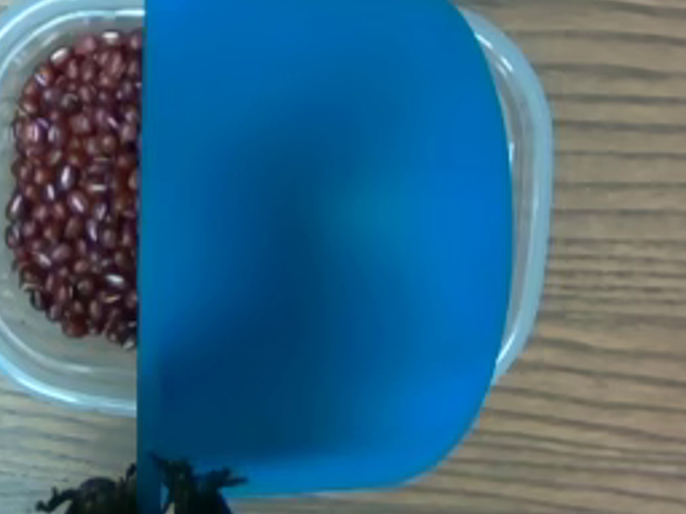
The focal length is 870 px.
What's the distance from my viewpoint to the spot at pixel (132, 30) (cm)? Measured from the camera, the spot at pixel (132, 30) is 23.9 centimeters away.
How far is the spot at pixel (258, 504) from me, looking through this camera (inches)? The depth of the spot at pixel (258, 504) is 12.5 inches.
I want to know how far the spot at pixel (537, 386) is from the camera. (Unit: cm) The spot at pixel (537, 386) appears at a camera distance of 33.3 centimeters.
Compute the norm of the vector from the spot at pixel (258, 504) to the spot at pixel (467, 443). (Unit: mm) Measured point to point, the spot at pixel (258, 504) and the spot at pixel (467, 443) are 78 millimeters apart.
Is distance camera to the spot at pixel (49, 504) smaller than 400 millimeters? Yes.
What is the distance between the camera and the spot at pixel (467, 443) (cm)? The spot at pixel (467, 443) appears at a camera distance of 33.0 centimeters.
